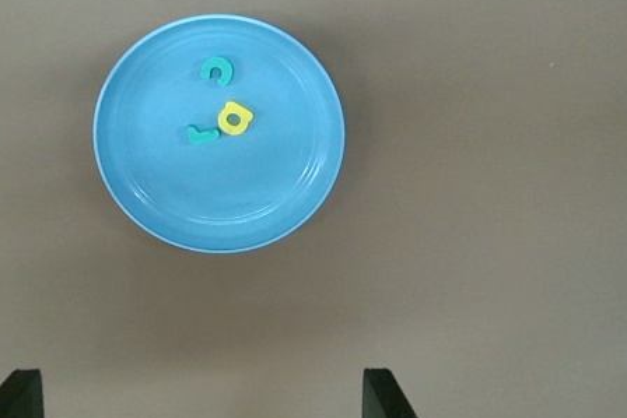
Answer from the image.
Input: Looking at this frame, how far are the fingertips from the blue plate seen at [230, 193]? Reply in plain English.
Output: 300 millimetres.
